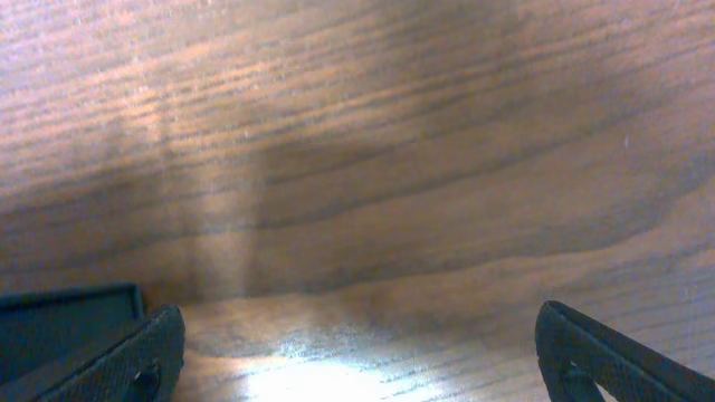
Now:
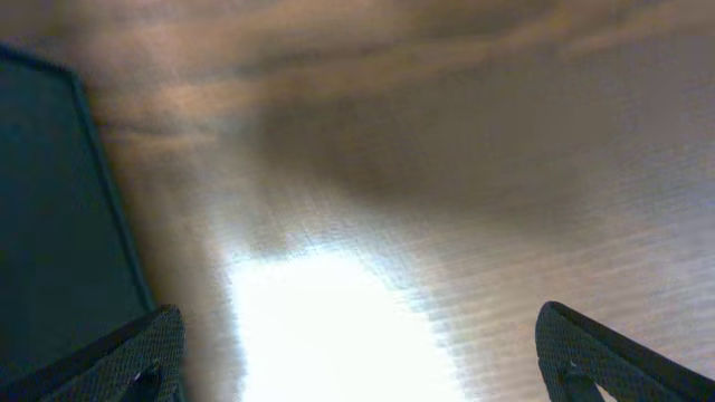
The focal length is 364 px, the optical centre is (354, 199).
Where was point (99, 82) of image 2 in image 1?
[162, 292]
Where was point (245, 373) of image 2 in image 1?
out of view
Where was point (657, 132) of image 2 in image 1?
out of view
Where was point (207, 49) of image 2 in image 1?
[276, 261]
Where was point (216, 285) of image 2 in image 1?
out of view
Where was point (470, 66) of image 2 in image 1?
[571, 282]
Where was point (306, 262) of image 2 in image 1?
out of view
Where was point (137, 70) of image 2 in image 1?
[202, 281]
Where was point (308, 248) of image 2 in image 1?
out of view
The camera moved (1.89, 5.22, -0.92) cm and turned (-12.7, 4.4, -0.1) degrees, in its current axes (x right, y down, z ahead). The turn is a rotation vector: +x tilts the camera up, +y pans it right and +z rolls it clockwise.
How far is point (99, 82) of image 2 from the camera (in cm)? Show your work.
Same point in image 1: (162, 292)
Lens distortion: small
Without the rotation = (162, 292) rotated by (12.7, -4.4, 0.1) degrees = (131, 211)
Disparity in y = 211 − 82 = 129 px
Pixels from centre = 211 − 199 = 12 px
Depth = (focal length × move down − pixels from centre × move ahead) ÷ disparity = (364 × 5.22 − 12 × (-0.92)) ÷ 129 = (1900.08 − (-11.04)) ÷ 129 = 1911.12 ÷ 129 = 14.8 cm
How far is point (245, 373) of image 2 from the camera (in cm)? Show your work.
Same point in image 1: out of view, so can't triangulate
Depth by eye ≈ 15.4 cm
